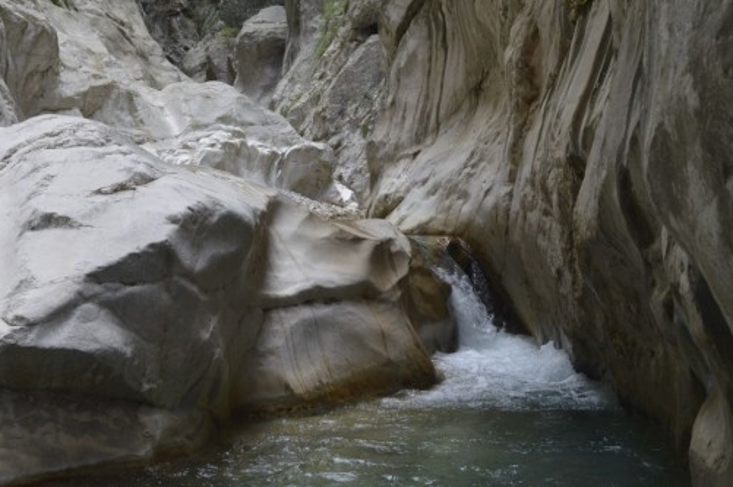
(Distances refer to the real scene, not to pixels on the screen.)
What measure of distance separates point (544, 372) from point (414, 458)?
3.53 m

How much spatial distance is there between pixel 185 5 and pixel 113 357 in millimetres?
46803

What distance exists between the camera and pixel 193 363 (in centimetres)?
696

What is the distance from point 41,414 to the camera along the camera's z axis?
6038mm

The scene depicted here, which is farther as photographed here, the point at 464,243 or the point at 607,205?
the point at 464,243

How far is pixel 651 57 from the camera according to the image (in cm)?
384

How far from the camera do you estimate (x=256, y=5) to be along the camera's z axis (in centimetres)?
4563

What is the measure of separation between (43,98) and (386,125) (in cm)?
797

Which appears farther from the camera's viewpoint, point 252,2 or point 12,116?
point 252,2

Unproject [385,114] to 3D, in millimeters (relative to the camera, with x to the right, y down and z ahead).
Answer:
(414, -2865, 19512)

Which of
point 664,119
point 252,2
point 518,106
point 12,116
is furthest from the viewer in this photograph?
point 252,2

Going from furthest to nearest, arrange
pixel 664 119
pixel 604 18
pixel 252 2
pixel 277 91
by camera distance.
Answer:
1. pixel 252 2
2. pixel 277 91
3. pixel 604 18
4. pixel 664 119

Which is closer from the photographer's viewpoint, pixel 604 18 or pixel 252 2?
pixel 604 18

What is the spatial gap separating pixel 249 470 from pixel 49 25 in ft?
51.4

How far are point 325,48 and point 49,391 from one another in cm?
2733

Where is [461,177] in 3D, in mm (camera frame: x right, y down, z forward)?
(1479, -1034, 13836)

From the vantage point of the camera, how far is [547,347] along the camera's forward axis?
10429mm

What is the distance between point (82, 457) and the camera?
6.10 metres

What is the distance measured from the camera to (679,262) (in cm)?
452

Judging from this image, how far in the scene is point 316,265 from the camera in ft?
30.6

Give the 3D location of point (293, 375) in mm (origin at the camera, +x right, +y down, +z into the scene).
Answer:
(-707, 1263, 8436)

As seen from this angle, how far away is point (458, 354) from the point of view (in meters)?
10.9

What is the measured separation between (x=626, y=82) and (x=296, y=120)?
27485 mm
